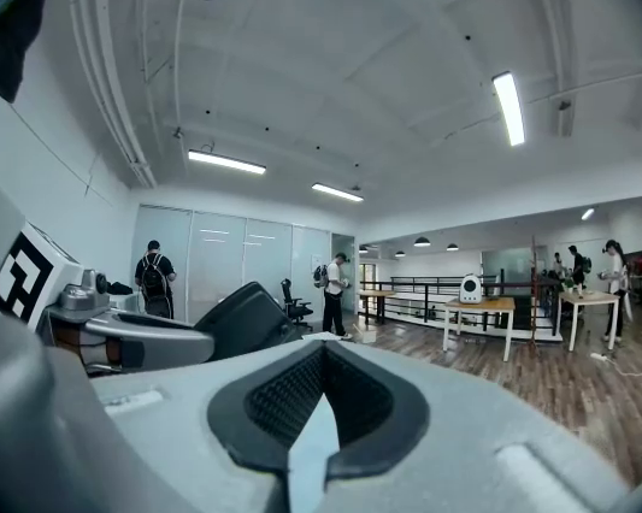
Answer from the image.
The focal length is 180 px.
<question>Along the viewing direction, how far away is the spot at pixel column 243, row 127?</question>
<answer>2.57 m</answer>
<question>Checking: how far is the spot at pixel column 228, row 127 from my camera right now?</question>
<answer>2.47 m</answer>
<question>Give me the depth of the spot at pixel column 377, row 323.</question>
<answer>3.99 m</answer>
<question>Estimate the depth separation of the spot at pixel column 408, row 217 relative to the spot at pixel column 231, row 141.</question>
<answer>1.18 m</answer>
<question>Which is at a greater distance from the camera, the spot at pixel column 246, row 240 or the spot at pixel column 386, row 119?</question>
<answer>the spot at pixel column 246, row 240</answer>
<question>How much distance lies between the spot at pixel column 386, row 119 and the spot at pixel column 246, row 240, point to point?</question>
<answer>3.33 m</answer>
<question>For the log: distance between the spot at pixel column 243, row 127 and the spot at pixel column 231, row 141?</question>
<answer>0.38 m</answer>
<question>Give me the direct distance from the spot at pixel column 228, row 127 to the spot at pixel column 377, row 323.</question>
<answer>4.95 m</answer>
